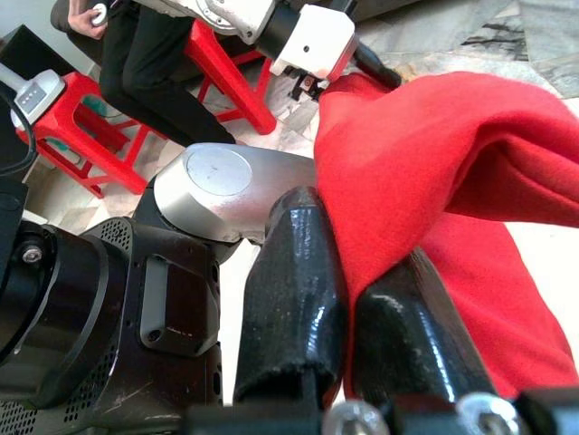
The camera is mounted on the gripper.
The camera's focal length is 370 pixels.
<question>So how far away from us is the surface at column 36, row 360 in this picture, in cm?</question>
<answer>16.5cm</answer>
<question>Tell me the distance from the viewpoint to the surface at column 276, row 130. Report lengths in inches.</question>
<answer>48.4in</answer>
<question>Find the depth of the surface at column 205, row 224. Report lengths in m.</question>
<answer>0.303m</answer>
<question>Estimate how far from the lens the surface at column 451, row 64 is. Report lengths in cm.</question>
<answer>101.5cm</answer>
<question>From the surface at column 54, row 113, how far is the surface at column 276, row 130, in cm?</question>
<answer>77.6cm</answer>
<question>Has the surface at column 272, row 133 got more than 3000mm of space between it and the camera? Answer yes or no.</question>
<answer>no</answer>
